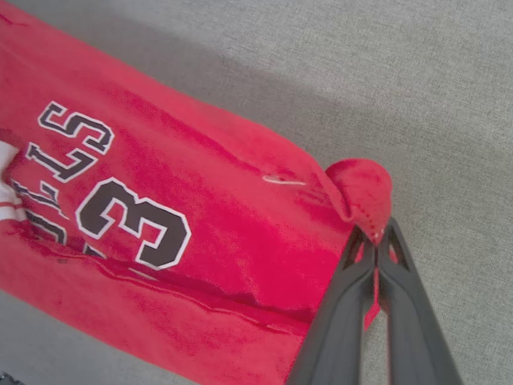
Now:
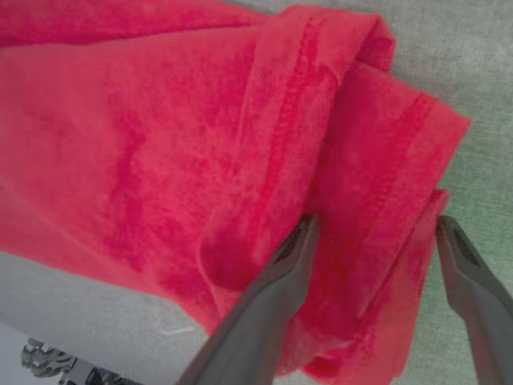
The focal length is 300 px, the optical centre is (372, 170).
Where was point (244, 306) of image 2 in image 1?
on the gripper
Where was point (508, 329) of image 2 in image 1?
on the gripper
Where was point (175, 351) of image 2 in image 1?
out of view
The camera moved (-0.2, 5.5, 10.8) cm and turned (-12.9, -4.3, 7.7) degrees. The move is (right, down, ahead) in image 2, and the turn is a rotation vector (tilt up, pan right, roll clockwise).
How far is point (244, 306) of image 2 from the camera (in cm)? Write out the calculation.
Match in image 1: it moves with the camera, so can't triangulate
Depth ≈ 6.7 cm
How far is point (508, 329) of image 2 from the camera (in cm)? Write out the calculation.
Match in image 1: it moves with the camera, so can't triangulate
Depth ≈ 6.4 cm
